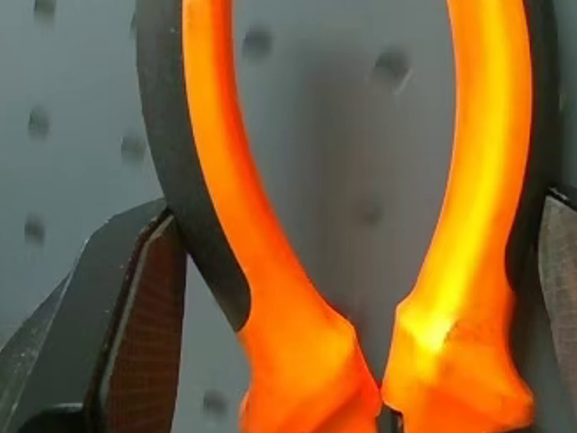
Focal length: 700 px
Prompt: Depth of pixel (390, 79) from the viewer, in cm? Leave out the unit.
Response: 11.2

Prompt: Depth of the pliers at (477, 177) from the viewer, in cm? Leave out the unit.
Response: 9.0

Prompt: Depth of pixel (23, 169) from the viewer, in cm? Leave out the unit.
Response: 14.8

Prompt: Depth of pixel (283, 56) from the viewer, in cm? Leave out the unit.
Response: 11.8

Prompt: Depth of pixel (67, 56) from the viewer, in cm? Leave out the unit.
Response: 13.7

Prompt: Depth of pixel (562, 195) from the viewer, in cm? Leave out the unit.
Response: 9.1

